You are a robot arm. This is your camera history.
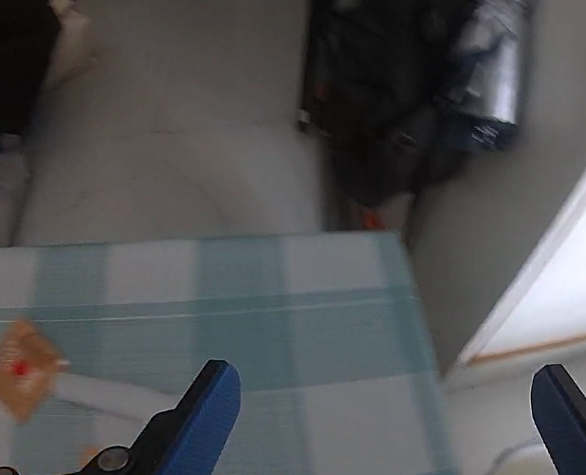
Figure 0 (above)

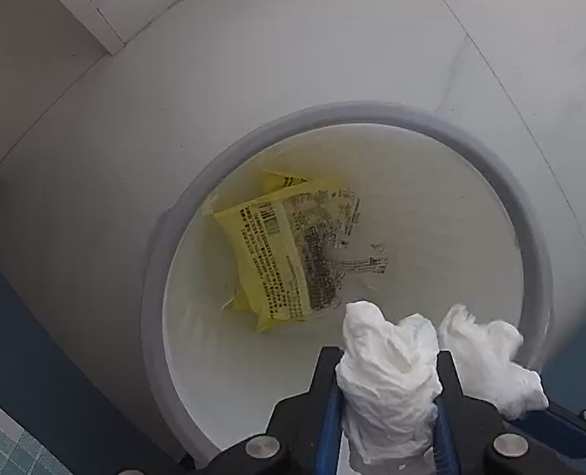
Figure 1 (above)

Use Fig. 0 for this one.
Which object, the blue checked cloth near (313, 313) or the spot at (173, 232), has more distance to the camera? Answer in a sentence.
Depth comparison of the blue checked cloth near (313, 313) and the spot at (173, 232): the farther is the spot at (173, 232).
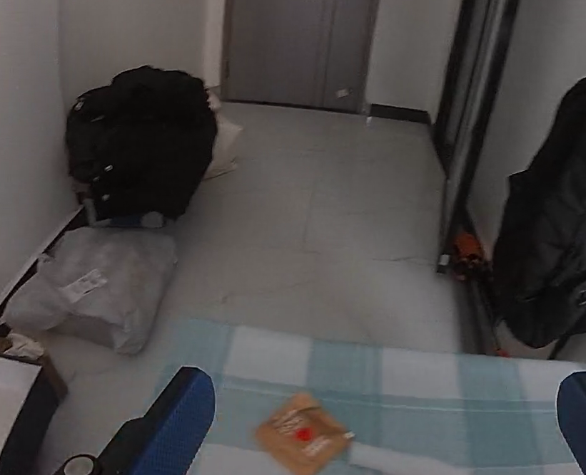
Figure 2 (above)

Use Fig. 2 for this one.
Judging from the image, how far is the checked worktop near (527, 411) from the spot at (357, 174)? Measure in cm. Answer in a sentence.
Measured point to point, the checked worktop near (527, 411) and the spot at (357, 174) are 148.5 cm apart.
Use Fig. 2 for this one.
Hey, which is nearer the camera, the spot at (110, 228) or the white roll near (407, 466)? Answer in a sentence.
From the camera's viewpoint, the closer of the spot at (110, 228) and the white roll near (407, 466) is the white roll near (407, 466).
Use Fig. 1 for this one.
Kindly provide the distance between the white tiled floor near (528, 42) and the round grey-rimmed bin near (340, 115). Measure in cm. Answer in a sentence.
Taking depth into account, the white tiled floor near (528, 42) and the round grey-rimmed bin near (340, 115) are 38.3 cm apart.
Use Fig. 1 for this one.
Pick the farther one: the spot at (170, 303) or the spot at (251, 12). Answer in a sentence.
Looking at the spot at (170, 303) and the spot at (251, 12), the one further back is the spot at (251, 12).
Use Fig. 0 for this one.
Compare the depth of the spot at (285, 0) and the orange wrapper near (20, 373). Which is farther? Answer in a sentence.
Ranking the spot at (285, 0) and the orange wrapper near (20, 373) by depth, the farther comes out as the spot at (285, 0).
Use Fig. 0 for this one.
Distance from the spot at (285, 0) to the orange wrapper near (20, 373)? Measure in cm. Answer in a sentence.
The straight-line distance between the orange wrapper near (20, 373) and the spot at (285, 0) is 200.8 cm.
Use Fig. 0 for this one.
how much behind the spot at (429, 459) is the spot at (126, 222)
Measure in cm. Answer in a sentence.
The spot at (126, 222) sits deeper in the scene than the spot at (429, 459), by 70.8 cm.
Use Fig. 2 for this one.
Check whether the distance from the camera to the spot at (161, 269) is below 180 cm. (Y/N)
Y
